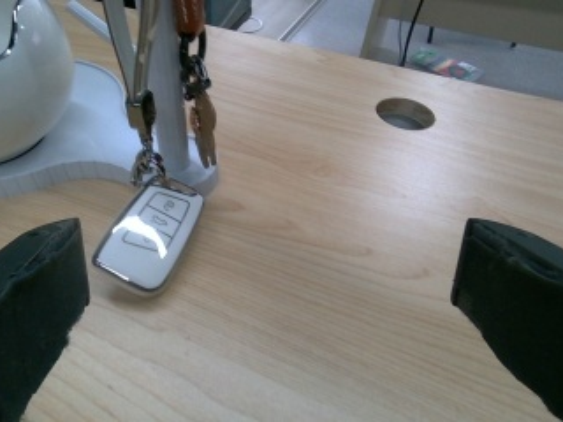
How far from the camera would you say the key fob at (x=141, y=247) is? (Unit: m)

Around 0.196m

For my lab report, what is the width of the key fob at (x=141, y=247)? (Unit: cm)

Around 3.8cm

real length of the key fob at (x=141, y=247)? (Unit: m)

Around 0.065m

